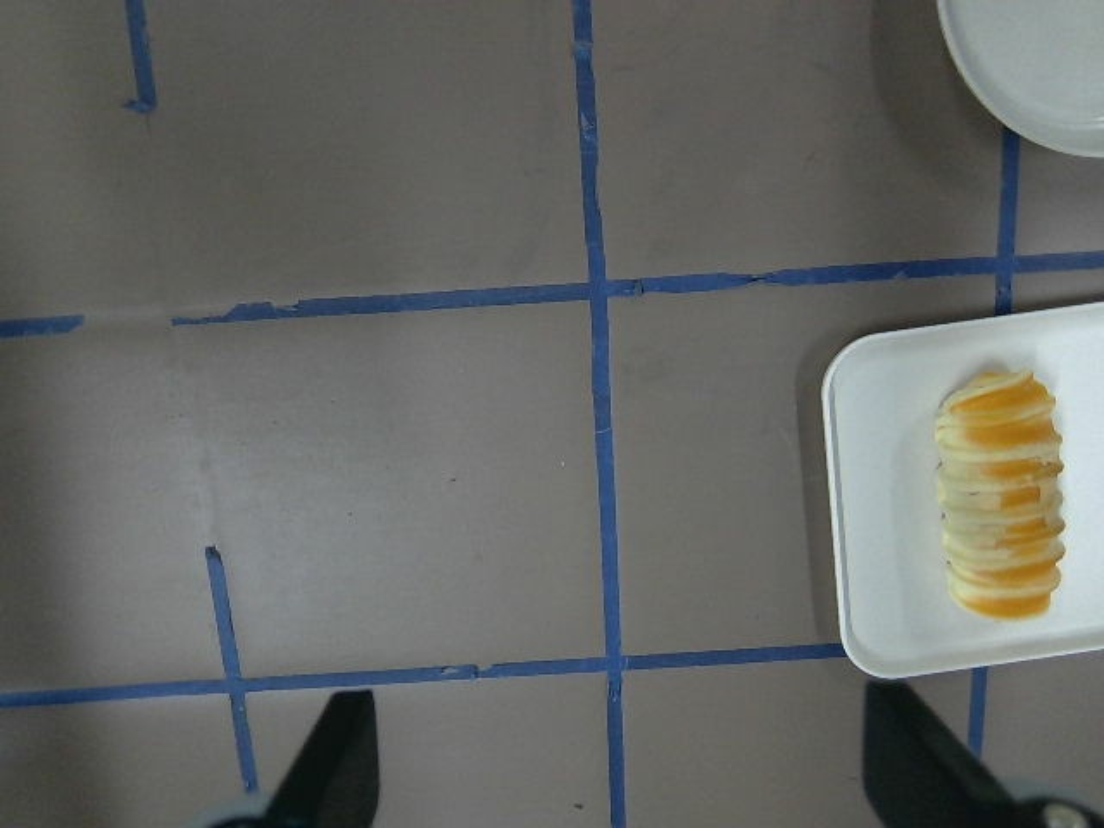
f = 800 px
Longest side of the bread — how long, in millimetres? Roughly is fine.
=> 144 millimetres
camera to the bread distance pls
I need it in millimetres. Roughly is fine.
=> 443 millimetres
